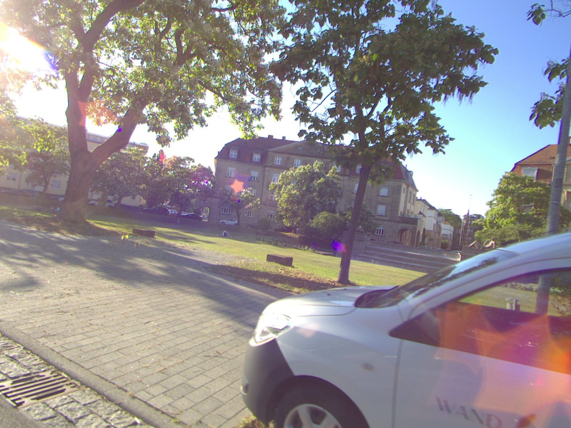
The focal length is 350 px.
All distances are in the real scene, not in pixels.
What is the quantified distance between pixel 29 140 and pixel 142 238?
11103 mm

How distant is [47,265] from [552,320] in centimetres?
803

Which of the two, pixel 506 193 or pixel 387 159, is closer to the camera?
pixel 387 159

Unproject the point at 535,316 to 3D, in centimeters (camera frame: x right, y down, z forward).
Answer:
(199, 79, 287)

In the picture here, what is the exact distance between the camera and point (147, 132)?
12.9m

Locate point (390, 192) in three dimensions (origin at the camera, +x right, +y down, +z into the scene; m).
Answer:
(22.00, -4.25, 75.21)

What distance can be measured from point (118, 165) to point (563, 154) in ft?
187

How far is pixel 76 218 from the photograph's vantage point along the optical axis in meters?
14.1

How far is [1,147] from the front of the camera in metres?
21.0

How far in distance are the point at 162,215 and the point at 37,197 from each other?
71.5 ft

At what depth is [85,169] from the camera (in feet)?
44.9

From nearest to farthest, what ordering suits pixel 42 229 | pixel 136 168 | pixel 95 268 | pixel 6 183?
1. pixel 95 268
2. pixel 42 229
3. pixel 136 168
4. pixel 6 183

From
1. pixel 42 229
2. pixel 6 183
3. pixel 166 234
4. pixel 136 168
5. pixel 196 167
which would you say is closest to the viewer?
pixel 42 229

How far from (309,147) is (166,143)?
6450 millimetres

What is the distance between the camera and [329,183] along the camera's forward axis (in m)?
59.6

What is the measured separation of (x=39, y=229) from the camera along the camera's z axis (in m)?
12.2

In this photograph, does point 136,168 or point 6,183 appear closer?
point 136,168

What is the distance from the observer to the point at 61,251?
8.64 m

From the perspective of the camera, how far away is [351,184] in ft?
256

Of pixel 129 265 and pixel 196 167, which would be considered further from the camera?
pixel 196 167

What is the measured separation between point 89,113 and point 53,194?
6996cm

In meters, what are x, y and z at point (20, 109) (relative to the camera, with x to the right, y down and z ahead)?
(-16.07, -6.11, 20.86)

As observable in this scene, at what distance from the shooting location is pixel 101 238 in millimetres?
12080
